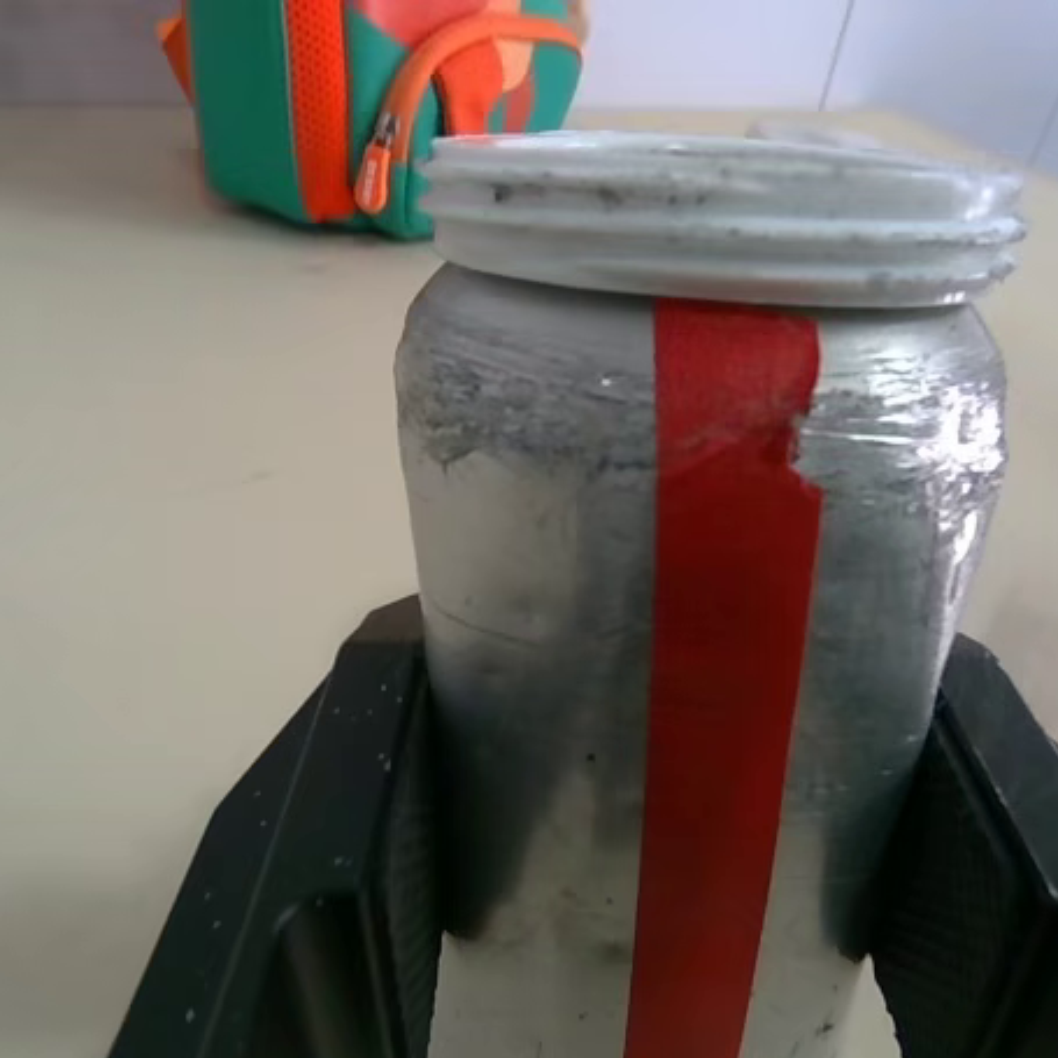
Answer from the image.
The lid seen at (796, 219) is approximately 1.1 cm in width.
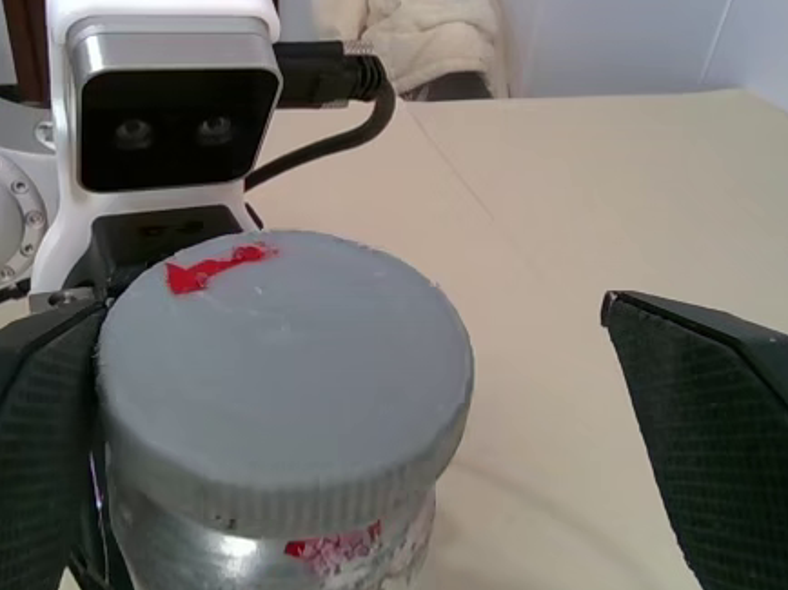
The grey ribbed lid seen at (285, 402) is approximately 4.4 cm in width.
